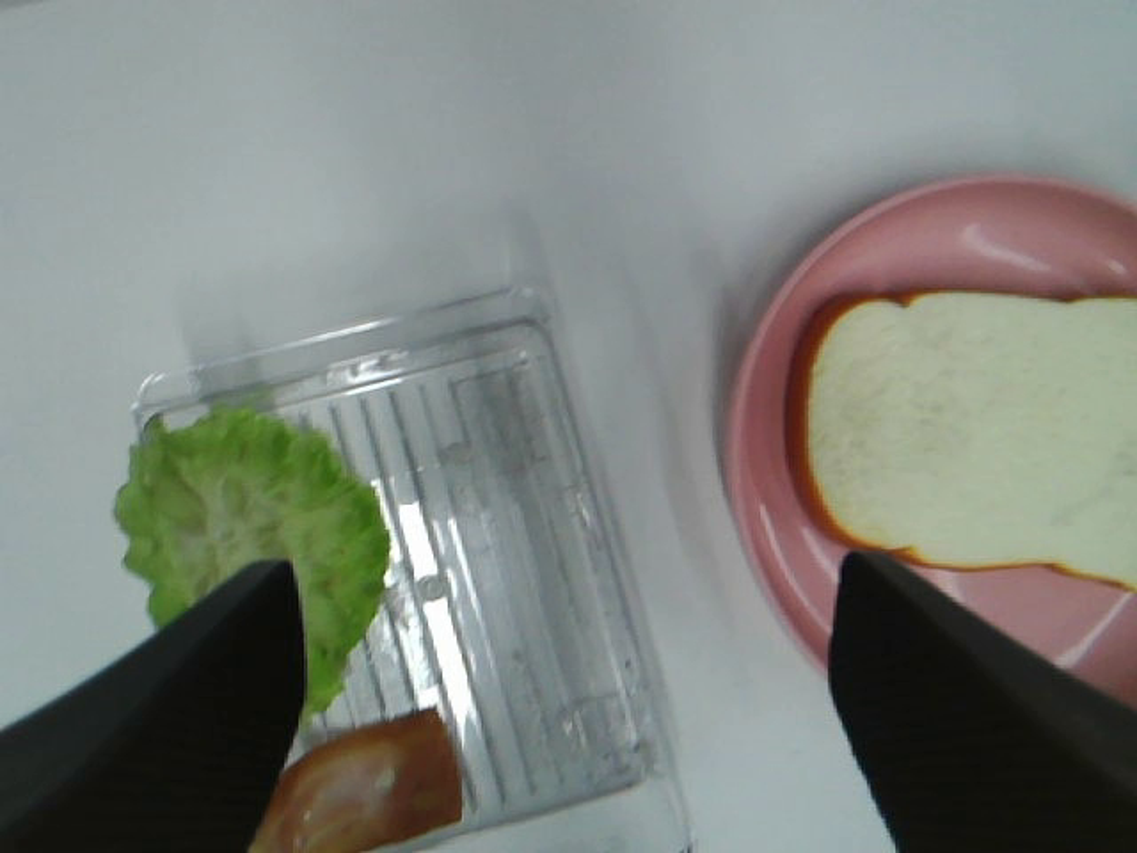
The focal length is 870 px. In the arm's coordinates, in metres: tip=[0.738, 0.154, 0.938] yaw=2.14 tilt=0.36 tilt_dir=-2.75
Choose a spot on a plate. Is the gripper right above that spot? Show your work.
Plate: pixel (1027, 235)
Going straight down, the gripper lands at: (517, 466)
Offset right in the image ~ 0.188 m
Offset up in the image ~ 0.088 m
Image right, in the arm's axes = (cos(yaw), sin(yaw)) = (cos(2.14), sin(2.14)) = (-0.539, 0.842)
Image up, in the arm's axes = (-sin(yaw), cos(yaw)) = (-0.842, -0.539)
Move = offset right * image right + offset up * image up = 0.188 * (-0.539, 0.842) + 0.088 * (-0.842, -0.539) = (-0.175, 0.111) m
Goal = tip + move = (0.738, 0.154) + (-0.175, 0.111) = (0.563, 0.265) m
Length of the move = sqrt((-0.175)**2 + 0.111**2) = 0.207 m
Lined up (within 0.02 m)? 0.207 >= 0.02, so no
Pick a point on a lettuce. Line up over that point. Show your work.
Lettuce: pixel (242, 487)
Going straight down, the gripper lands at: (517, 466)
Offset right in the image ~ -0.095 m
Offset up in the image ~ -0.006 m
Image right, in the arm's axes = (cos(yaw), sin(yaw)) = (cos(2.14), sin(2.14)) = (-0.539, 0.842)
Image up, in the arm's axes = (-sin(yaw), cos(yaw)) = (-0.842, -0.539)
Move = offset right * image right + offset up * image up = -0.095 * (-0.539, 0.842) + (-0.006) * (-0.842, -0.539) = (0.056, -0.077) m
Goal = tip + move = (0.738, 0.154) + (0.056, -0.077) = (0.794, 0.077) m
Length of the move = sqrt(0.056**2 + (-0.077)**2) = 0.095 m
Lined up before moving (within 0.02 m)? 0.095 >= 0.02, so no
